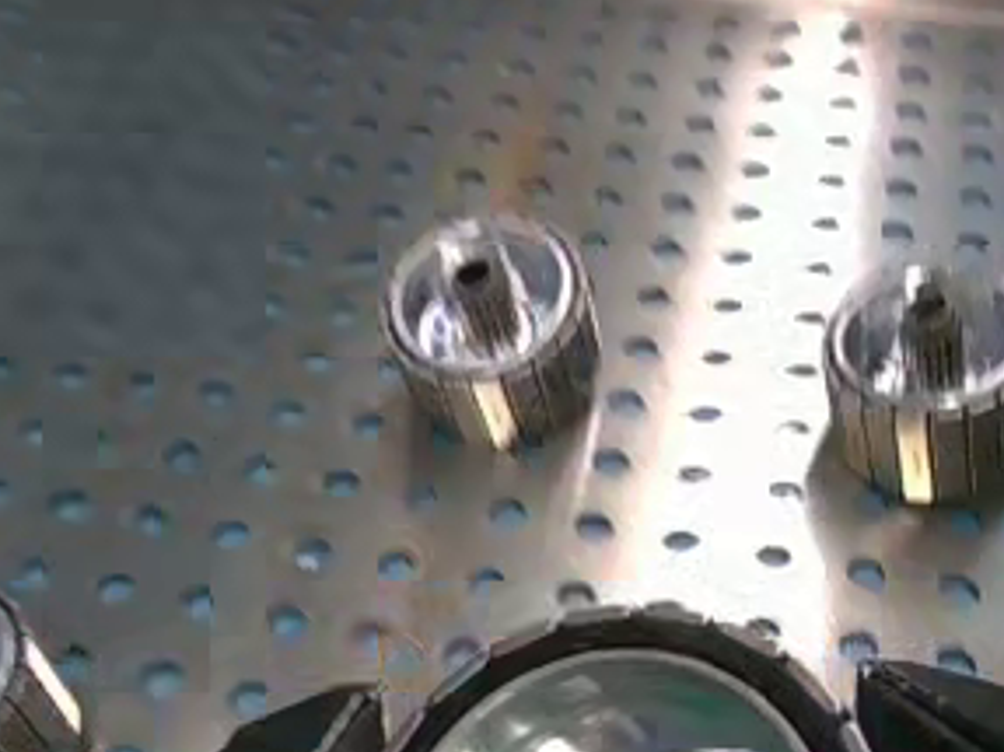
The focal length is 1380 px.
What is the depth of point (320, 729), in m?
0.09
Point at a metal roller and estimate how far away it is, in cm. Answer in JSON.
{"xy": [935, 351], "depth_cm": 22.6}
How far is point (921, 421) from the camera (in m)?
0.22
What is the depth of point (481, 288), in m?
0.24
